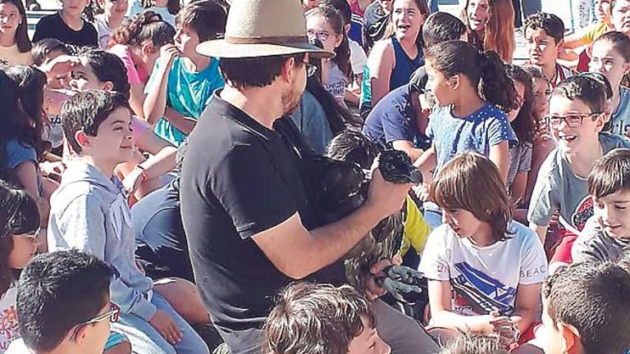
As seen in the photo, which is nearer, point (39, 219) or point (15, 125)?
point (39, 219)

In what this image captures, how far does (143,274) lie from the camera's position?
371 cm

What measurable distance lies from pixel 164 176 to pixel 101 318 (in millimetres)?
2220

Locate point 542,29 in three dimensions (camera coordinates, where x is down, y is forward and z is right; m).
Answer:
(-0.92, 5.78, 1.42)

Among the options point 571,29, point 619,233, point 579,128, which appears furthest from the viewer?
point 571,29

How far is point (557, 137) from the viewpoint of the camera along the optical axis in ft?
13.6

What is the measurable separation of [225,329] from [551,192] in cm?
192

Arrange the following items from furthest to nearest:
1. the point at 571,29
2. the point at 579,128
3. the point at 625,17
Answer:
1. the point at 571,29
2. the point at 625,17
3. the point at 579,128

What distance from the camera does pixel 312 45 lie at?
271 cm

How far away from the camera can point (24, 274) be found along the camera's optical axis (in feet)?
9.07

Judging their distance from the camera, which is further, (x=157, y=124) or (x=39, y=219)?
(x=157, y=124)

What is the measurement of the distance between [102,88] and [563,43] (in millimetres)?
3391

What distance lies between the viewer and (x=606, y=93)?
4.39m

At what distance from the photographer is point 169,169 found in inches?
190

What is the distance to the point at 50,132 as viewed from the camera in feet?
16.7

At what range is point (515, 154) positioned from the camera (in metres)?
4.58

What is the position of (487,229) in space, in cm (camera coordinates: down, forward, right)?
(19, 335, 62)

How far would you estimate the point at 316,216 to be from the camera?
2.69 m

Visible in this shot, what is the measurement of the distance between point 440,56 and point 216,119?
1905 mm

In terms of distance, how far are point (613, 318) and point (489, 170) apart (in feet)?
3.12

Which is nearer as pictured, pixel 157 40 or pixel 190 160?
pixel 190 160

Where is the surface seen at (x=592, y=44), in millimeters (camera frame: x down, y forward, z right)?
(-860, 6035, 1803)

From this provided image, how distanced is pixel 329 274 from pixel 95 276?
2.28 ft
